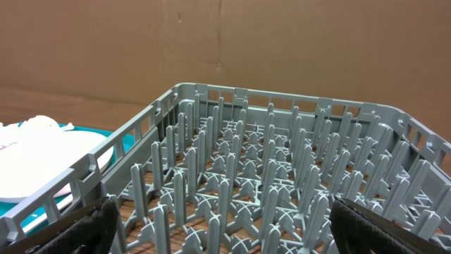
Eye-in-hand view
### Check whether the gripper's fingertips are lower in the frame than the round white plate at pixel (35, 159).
yes

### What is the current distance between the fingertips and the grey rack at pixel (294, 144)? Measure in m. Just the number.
0.396

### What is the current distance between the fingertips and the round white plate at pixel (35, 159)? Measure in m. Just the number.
0.429

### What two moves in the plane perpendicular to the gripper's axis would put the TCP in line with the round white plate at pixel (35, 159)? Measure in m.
0.319 to the left; 0.139 down

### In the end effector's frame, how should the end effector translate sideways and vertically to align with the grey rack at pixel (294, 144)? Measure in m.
0.142 to the right; 0.156 down

